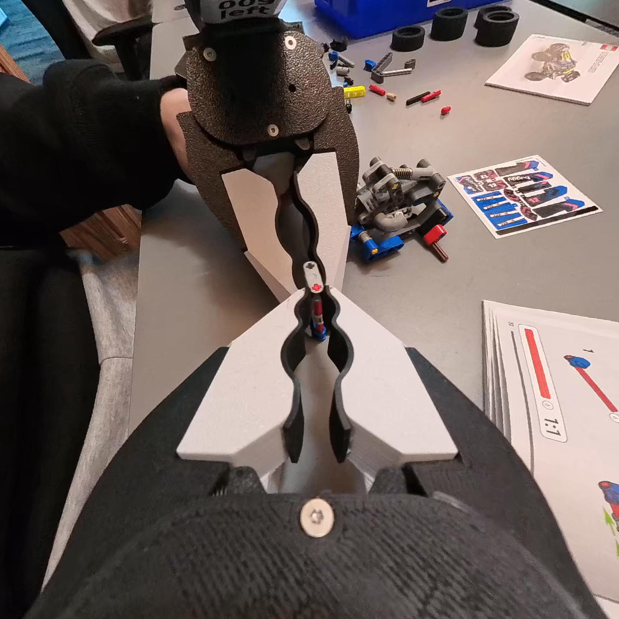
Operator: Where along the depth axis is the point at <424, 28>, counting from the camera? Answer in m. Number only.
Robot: 0.429
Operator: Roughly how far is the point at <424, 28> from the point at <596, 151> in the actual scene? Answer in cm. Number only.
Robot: 33.7
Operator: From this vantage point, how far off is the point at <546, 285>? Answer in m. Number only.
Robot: 0.185
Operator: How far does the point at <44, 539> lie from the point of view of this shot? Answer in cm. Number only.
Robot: 17.4
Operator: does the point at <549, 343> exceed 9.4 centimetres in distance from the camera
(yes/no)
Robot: yes
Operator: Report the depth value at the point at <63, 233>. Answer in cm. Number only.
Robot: 79.1
